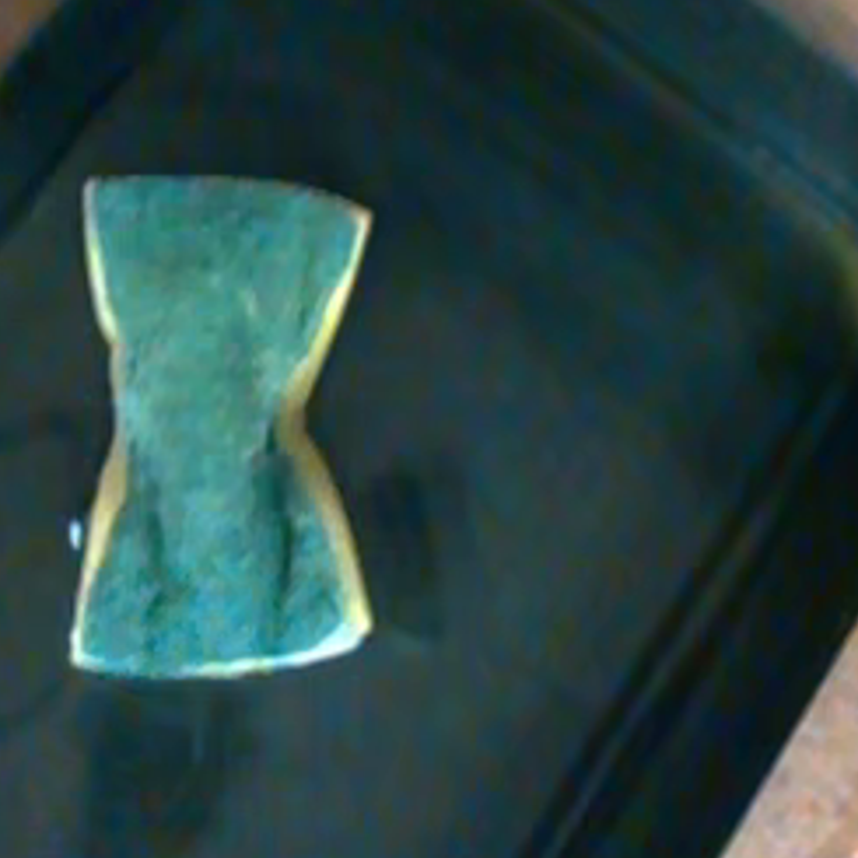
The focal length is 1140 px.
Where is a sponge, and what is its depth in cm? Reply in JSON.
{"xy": [222, 593], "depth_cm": 20.8}
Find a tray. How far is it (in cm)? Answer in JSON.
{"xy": [691, 313], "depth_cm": 26.1}
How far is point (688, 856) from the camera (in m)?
0.22
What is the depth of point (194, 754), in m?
0.23
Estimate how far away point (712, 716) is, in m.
0.24
